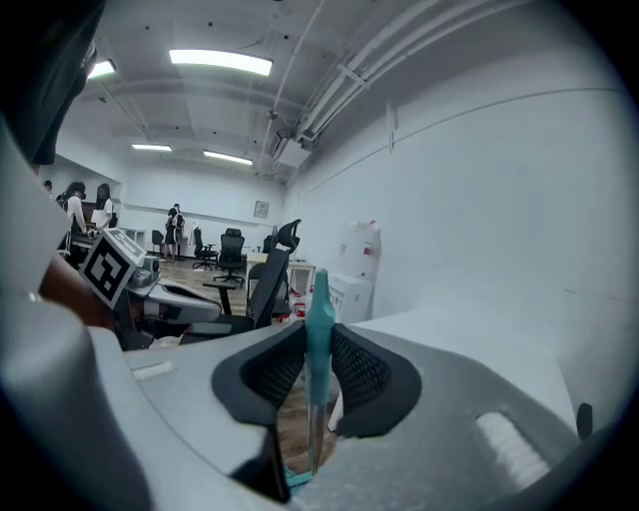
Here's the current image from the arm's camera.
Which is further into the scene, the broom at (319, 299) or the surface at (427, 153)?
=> the surface at (427, 153)
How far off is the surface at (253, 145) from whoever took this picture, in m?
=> ~3.153 metres
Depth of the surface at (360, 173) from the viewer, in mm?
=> ~1547 millimetres
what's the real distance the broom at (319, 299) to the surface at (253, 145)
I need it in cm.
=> ~443.6 centimetres
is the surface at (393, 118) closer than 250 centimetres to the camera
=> yes
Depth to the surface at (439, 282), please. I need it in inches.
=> ~30.4 inches
